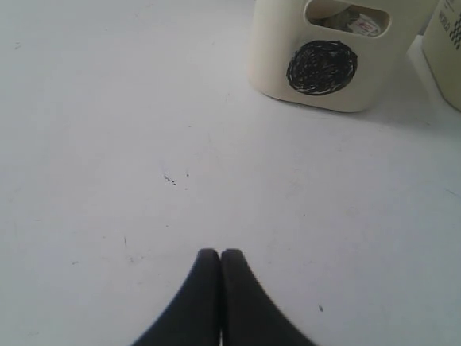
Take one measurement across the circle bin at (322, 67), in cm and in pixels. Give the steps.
Actual size ~ 13.8 cm
Edges: (250, 56), (402, 56)
Size in pixels = 402 - 250 = 152 px
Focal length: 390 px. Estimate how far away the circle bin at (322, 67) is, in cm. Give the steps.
Distance = focal length * actual size / size in pixels = 390 * 13.8 / 152 = 35.4 cm
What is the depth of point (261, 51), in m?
0.379
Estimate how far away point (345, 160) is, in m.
0.368
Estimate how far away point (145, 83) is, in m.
0.411
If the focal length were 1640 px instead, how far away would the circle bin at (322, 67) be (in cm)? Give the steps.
Distance = focal length * actual size / size in pixels = 1640 * 13.8 / 152 = 148.9 cm
